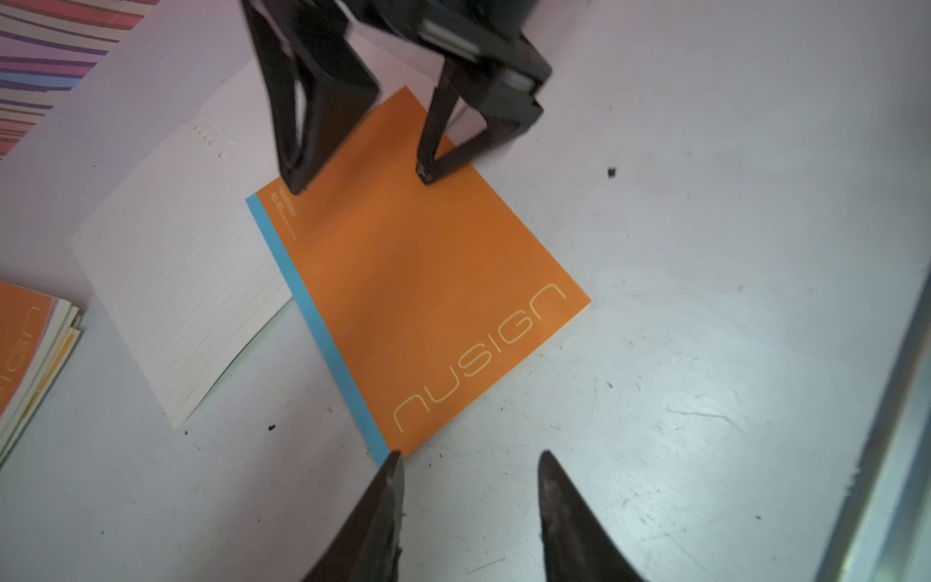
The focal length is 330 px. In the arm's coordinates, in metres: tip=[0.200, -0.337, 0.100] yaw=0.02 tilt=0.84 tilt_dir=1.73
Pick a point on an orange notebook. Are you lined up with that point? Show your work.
Orange notebook: at (431, 292)
Spot straight below the gripper: (494, 445)
Gap right in the picture ≈ -0.037 m
Gap up in the picture ≈ 0.086 m
Picture right, in the arm's axes = (cos(yaw), sin(yaw)) = (cos(0.02), sin(0.02)) = (1.000, 0.020)
Picture up, in the arm's axes = (-sin(yaw), cos(yaw)) = (-0.020, 1.000)
Move = gap right * picture right + gap up * picture up = -0.037 * (1.000, 0.020) + 0.086 * (-0.020, 1.000) = (-0.039, 0.085) m
New position = tip + move = (0.200, -0.337) + (-0.039, 0.085) = (0.161, -0.252) m
Distance to move = sqrt((-0.039)^2 + 0.085^2) = 0.094 m
Lined up (within 0.02 m)? 0.094 >= 0.02, so no
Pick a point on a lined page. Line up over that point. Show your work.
Lined page: at (172, 253)
Spot straight below the gripper: (494, 445)
Gap right in the picture ≈ -0.248 m
Gap up in the picture ≈ 0.129 m
Picture right, in the arm's axes = (cos(yaw), sin(yaw)) = (cos(0.02), sin(0.02)) = (1.000, 0.020)
Picture up, in the arm's axes = (-sin(yaw), cos(yaw)) = (-0.020, 1.000)
Move = gap right * picture right + gap up * picture up = -0.248 * (1.000, 0.020) + 0.129 * (-0.020, 1.000) = (-0.251, 0.124) m
New position = tip + move = (0.200, -0.337) + (-0.251, 0.124) = (-0.051, -0.213) m
Distance to move = sqrt((-0.251)^2 + 0.124^2) = 0.280 m
Lined up before the move (within 0.02 m)? 0.280 >= 0.02, so no
